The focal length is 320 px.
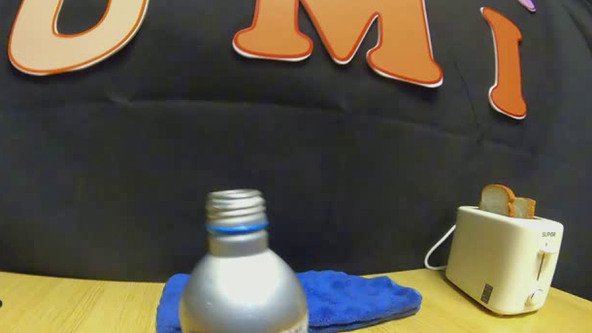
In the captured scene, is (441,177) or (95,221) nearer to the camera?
(95,221)

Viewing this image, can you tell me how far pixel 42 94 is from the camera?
316mm

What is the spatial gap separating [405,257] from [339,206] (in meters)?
0.18

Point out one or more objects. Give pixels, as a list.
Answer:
- silver water bottle [242,324]

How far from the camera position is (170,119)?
14.71 inches

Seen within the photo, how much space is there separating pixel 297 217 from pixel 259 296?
335 millimetres

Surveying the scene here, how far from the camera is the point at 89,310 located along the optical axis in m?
0.25

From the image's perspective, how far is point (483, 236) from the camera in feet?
1.19

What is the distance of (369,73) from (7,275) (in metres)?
0.65

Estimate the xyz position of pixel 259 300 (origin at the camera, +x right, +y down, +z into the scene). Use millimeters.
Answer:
(-11, 52, 97)

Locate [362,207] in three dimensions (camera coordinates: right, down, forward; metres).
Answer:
(0.102, 0.066, 0.460)

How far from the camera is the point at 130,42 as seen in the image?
354mm

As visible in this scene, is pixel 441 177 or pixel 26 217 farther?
pixel 441 177

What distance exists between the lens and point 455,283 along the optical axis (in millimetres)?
402

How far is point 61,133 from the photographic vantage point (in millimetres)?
330

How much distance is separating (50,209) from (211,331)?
389 millimetres

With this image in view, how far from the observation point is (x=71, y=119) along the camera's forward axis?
334 millimetres
